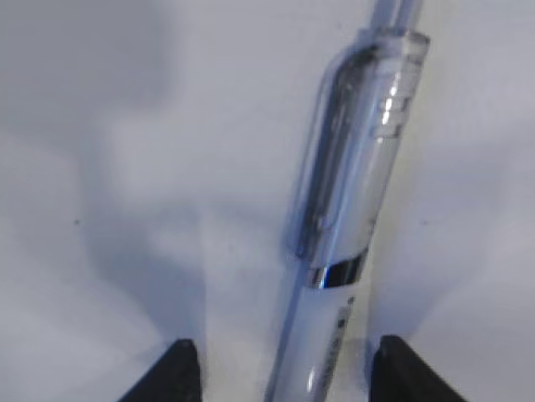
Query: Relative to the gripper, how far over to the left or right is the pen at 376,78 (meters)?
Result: 0.018 meters right.
